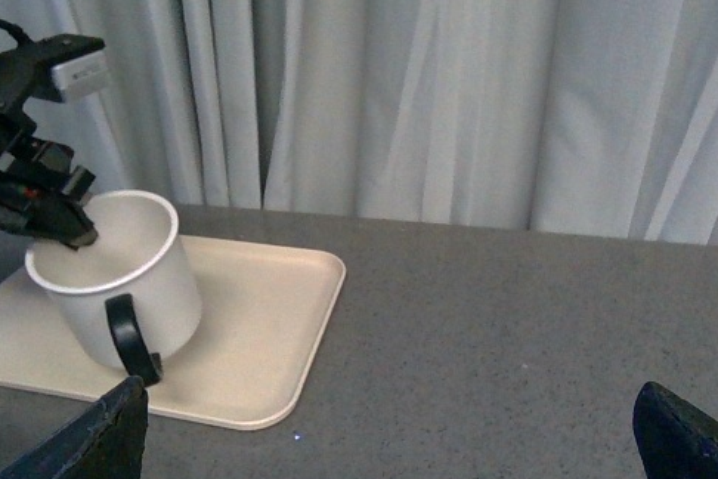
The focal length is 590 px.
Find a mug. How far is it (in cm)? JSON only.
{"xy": [124, 291], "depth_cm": 36.5}
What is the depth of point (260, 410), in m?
0.416
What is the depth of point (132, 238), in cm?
44.1
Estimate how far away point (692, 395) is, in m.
0.426
